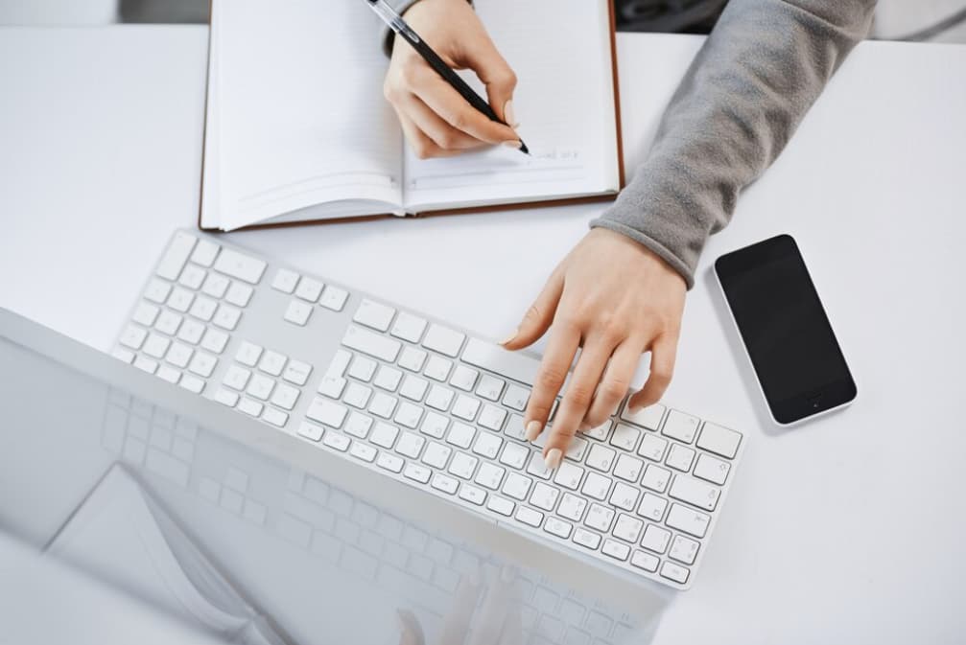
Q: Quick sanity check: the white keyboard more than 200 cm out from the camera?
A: No
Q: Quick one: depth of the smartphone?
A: Approx. 82.0 cm
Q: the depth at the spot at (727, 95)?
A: Approx. 82.4 cm
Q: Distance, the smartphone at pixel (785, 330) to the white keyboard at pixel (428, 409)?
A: Approx. 25.0 cm
